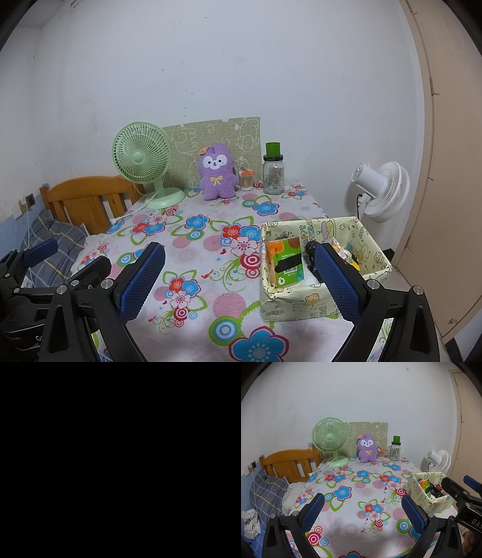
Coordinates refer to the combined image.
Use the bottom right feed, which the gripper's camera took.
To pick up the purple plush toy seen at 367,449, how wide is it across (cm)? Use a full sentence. Width-wise, the purple plush toy seen at 367,449 comes in at 13.1 centimetres.
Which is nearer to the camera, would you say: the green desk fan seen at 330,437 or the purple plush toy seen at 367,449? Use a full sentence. In the comparison between the green desk fan seen at 330,437 and the purple plush toy seen at 367,449, the closer to the camera is the green desk fan.
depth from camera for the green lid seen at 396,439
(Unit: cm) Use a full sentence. From where the picture was taken, the green lid seen at 396,439 is about 62.0 centimetres away.
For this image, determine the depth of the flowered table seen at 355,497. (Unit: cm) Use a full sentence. The flowered table seen at 355,497 is at a depth of 37.0 centimetres.
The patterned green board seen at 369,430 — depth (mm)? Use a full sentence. The patterned green board seen at 369,430 appears at a camera distance of 706 millimetres.
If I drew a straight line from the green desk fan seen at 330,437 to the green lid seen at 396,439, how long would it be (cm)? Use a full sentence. The actual distance between the green desk fan seen at 330,437 and the green lid seen at 396,439 is close to 45.2 centimetres.
